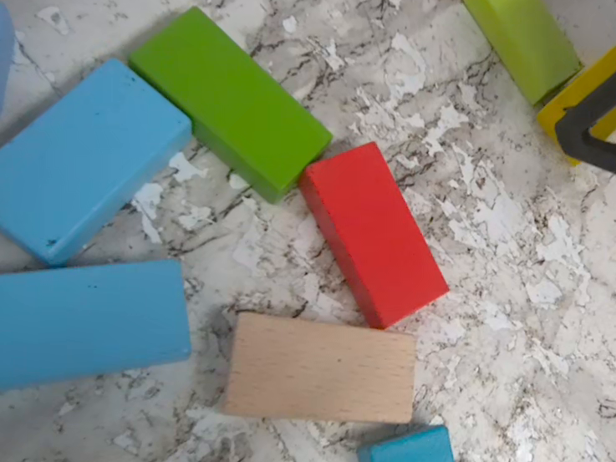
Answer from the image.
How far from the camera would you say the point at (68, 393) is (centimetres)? Depth: 18.8 centimetres.
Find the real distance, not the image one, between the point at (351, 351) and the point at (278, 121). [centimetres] Roughly 7.8 centimetres.
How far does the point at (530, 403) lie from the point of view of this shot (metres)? Approximately 0.213 metres.
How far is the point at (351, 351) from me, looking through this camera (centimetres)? Somewhere near 19.1 centimetres.
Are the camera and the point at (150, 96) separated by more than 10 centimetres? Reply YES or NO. YES
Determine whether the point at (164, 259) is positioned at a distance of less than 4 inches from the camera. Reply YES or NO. NO
